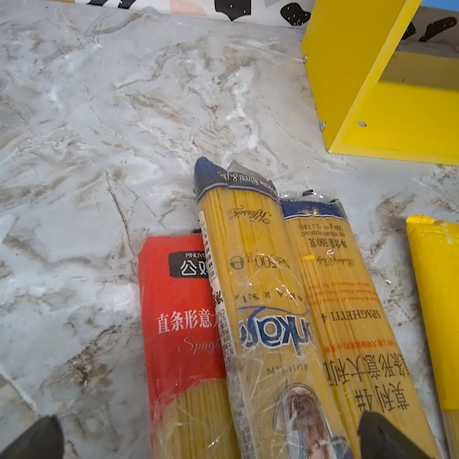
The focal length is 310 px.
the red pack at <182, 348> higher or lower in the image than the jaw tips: higher
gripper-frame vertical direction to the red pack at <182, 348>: down
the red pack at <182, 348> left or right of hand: left
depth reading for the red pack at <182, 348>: 19.1cm
